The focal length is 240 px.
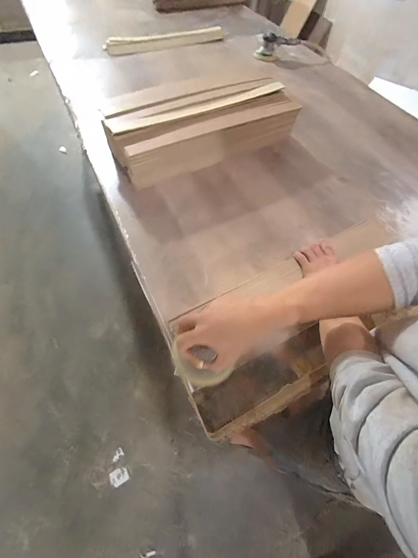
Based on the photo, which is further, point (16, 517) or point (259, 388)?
point (16, 517)

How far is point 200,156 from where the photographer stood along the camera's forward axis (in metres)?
0.727

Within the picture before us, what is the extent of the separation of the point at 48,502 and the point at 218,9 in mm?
2632

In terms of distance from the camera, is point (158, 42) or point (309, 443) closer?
point (309, 443)

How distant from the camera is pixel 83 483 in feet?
3.578

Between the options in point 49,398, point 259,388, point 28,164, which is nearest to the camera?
point 259,388

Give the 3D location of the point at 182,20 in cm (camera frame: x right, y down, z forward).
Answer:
(-15.4, -148.6, 140.2)

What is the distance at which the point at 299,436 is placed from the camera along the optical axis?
2.275 feet

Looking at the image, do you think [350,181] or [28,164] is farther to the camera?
[28,164]

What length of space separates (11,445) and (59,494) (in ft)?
1.047

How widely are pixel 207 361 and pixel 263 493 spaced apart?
3.740 feet

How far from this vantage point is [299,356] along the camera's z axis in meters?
0.500

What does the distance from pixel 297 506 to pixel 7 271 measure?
1.970m

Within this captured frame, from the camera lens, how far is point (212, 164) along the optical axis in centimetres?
75.2

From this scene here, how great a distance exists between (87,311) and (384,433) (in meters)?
1.708

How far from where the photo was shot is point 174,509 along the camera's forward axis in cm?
107.3

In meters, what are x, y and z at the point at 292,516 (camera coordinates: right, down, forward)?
(0.362, 1.028, 1.058)

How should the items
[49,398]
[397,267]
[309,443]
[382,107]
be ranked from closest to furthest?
[397,267], [309,443], [382,107], [49,398]

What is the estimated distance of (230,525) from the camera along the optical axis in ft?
3.517

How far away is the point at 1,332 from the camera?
4.354 ft

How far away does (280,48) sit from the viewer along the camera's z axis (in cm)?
113.9

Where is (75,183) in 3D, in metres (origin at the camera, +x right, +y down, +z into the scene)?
(-1.024, -0.728, 1.867)

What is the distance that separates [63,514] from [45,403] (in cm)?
47.7
